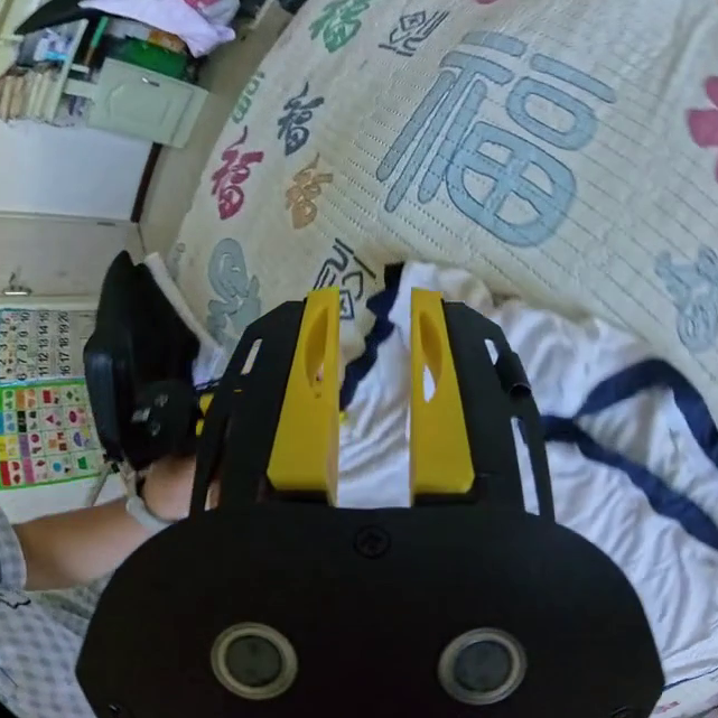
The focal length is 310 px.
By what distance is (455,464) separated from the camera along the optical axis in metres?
0.067

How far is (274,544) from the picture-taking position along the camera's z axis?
2.01 inches

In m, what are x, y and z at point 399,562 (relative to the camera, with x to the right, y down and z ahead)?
(0.006, 0.035, 0.049)

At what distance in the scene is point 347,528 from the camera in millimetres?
53

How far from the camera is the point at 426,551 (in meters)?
0.050

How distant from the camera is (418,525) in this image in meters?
0.053

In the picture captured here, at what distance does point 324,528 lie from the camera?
0.053 m

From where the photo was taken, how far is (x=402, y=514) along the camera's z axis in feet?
0.178

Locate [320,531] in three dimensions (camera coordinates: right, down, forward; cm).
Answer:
(-0.7, 3.1, 5.3)

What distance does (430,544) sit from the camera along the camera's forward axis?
0.050m

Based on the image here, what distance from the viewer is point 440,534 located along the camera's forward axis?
0.051 metres
